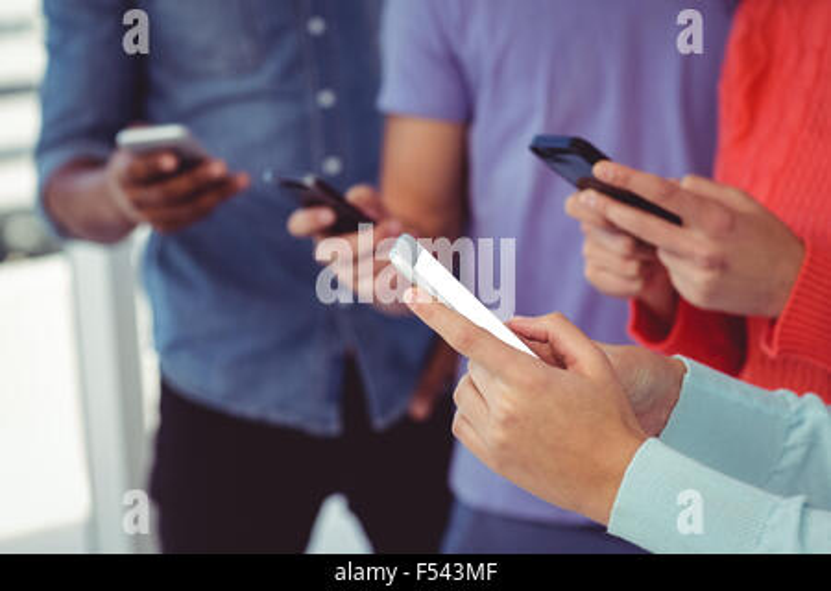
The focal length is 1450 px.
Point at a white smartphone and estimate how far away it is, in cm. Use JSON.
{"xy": [447, 289], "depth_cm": 92.8}
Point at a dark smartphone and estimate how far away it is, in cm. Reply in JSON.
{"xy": [580, 170], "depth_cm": 115.8}
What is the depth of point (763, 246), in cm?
112.9
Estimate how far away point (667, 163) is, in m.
1.33
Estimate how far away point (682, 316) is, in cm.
123.6
